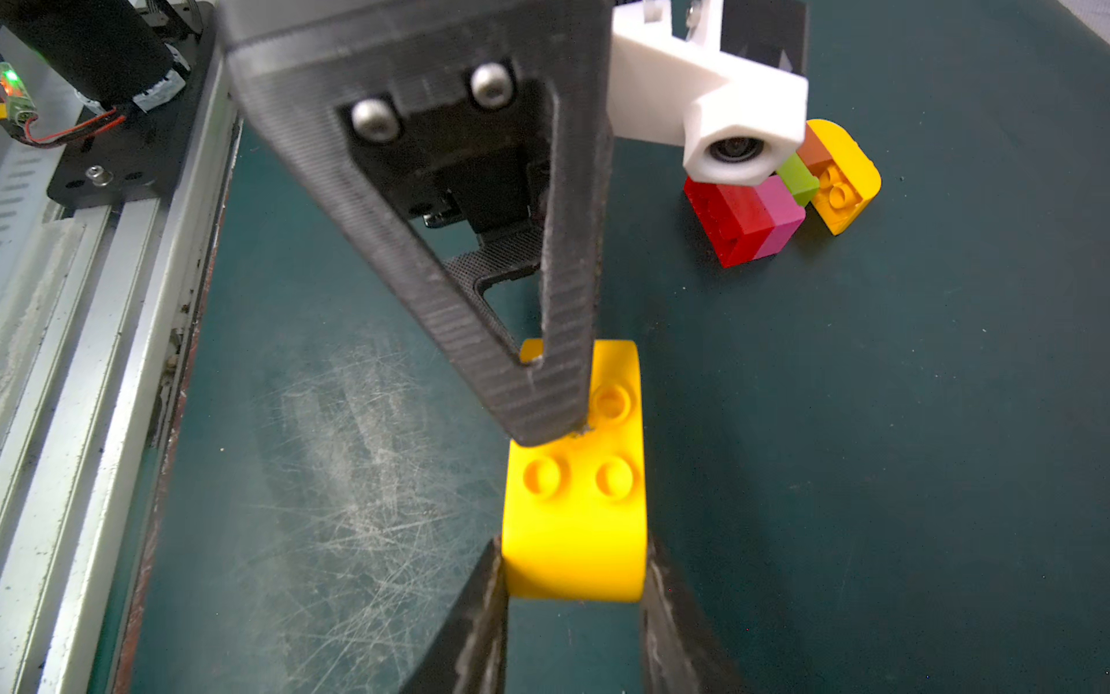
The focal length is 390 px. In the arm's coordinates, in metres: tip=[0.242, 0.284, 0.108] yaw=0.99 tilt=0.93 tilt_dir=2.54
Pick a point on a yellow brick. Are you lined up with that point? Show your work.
Yellow brick: pixel (576, 502)
Spot straight below the gripper: (563, 564)
Offset right in the image ≈ 0.003 m
Offset up in the image ≈ 0.012 m
Image right, in the arm's axes = (cos(yaw), sin(yaw)) = (cos(0.99), sin(0.99)) = (0.549, 0.836)
Image up, in the arm's axes = (-sin(yaw), cos(yaw)) = (-0.836, 0.549)
Move = offset right × image right + offset up × image up = 0.003 × (0.549, 0.836) + 0.012 × (-0.836, 0.549) = (-0.008, 0.009) m
New position = tip + move = (0.242, 0.284) + (-0.008, 0.009) = (0.234, 0.293) m
Length of the move = √((-0.008)² + 0.009²) = 0.012 m
Lined up (within 0.02 m)? 0.012 < 0.02, so yes
